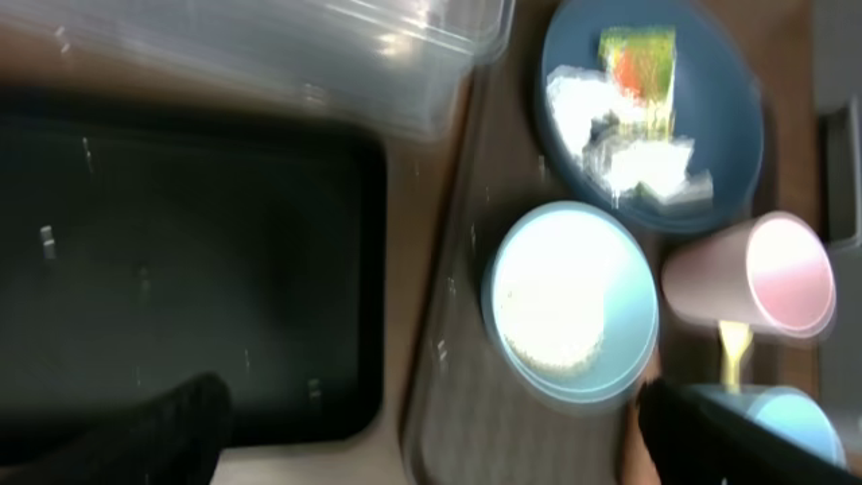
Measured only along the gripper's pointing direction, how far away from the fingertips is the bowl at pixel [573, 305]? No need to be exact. ~19 cm
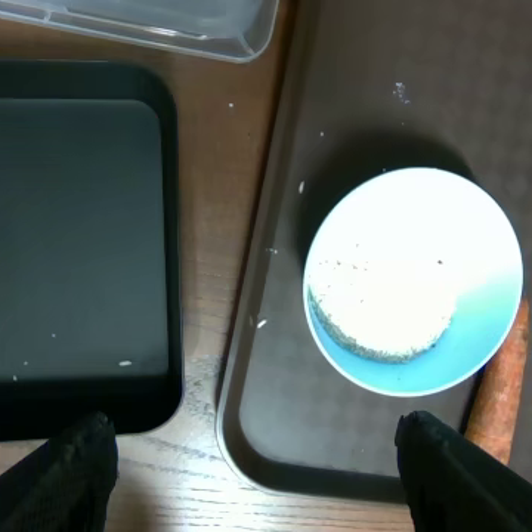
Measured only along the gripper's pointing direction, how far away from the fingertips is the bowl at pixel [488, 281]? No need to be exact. ~17 cm
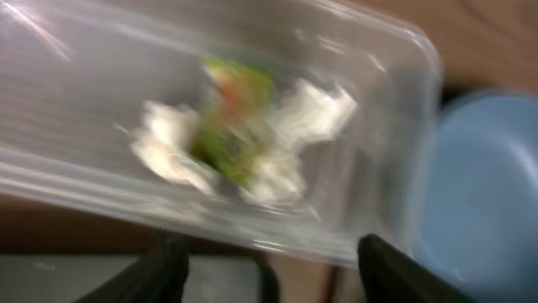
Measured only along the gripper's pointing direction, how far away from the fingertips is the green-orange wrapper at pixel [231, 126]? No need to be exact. ~11 cm
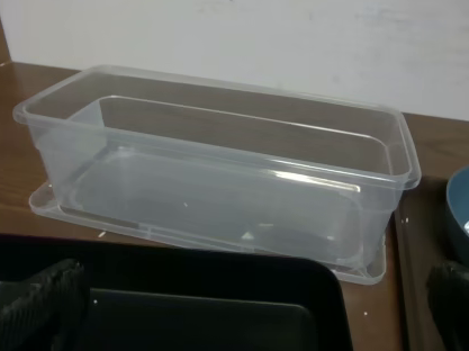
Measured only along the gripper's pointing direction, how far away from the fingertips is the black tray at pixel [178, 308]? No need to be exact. ~12 cm
